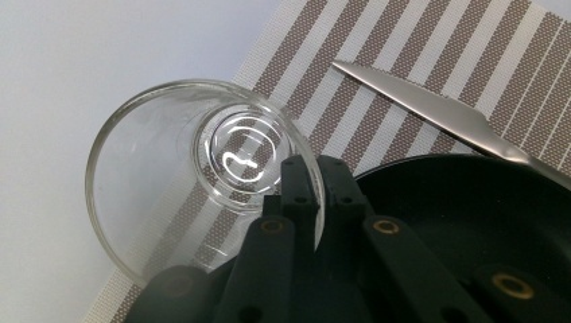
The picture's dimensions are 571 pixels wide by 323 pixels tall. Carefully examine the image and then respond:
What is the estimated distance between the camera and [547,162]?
0.179 meters

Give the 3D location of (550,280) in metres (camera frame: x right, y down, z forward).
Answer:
(0.148, 0.067, 0.163)

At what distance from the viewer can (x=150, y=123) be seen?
17.1cm

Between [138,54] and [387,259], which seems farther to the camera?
[138,54]

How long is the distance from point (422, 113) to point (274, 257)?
0.154 m

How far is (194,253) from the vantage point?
0.164 metres

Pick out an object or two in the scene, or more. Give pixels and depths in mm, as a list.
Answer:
- silver table knife [431, 106]: 180 mm
- black round plate [472, 202]: 164 mm

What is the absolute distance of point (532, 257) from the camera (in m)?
0.164

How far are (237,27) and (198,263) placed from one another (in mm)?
146

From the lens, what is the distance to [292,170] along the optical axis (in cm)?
10.1

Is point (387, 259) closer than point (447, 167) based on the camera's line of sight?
Yes

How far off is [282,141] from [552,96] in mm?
173

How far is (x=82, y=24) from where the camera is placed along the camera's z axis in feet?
0.614

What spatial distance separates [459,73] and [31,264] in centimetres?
28.7

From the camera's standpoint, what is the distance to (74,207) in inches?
6.96

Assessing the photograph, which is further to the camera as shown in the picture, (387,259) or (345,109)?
(345,109)

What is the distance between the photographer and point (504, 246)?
167 millimetres

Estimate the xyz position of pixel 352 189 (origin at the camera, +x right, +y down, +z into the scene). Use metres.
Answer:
(0.020, 0.008, 0.087)
